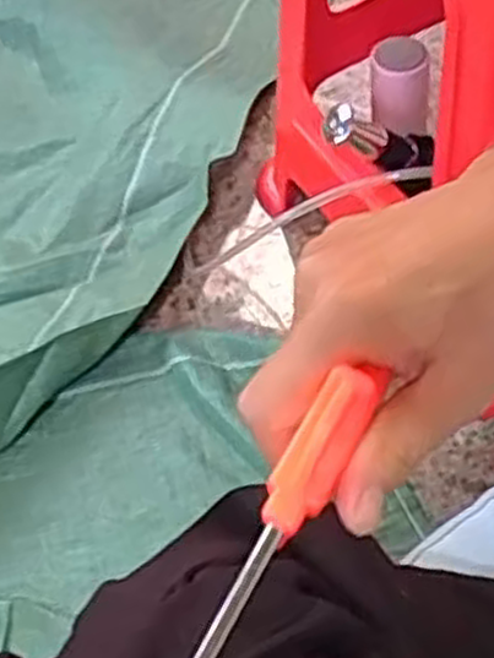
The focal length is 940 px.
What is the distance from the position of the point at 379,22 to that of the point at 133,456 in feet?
1.746

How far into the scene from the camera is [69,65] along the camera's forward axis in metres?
1.219

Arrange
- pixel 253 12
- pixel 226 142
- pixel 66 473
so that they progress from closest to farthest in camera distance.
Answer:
pixel 66 473, pixel 226 142, pixel 253 12

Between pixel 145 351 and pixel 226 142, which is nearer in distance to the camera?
pixel 145 351

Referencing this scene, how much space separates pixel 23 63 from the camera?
1265mm

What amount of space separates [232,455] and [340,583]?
53.7cm

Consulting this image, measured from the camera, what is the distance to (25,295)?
3.463 ft

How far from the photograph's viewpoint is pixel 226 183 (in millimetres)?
1110

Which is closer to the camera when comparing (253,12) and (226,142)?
(226,142)

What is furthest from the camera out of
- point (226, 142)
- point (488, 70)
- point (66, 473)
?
point (226, 142)

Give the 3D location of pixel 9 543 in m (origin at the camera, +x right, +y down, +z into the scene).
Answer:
(-0.225, 0.204, 0.894)

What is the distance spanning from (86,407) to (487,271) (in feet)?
2.396

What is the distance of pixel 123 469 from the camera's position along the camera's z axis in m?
0.937

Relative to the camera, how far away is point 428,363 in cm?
30.1

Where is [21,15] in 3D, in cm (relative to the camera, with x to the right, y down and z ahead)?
(-29.8, -41.4, 128.2)

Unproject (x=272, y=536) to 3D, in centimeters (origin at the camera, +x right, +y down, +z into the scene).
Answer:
(0.8, 6.3, 28.1)

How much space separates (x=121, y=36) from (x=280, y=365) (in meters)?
1.010

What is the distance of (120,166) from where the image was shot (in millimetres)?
1124

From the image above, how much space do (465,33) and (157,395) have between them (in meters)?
0.476

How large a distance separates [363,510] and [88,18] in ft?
3.485

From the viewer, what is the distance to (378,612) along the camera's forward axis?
0.377m

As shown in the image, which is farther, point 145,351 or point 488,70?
point 145,351

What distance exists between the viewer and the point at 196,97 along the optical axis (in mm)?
1166
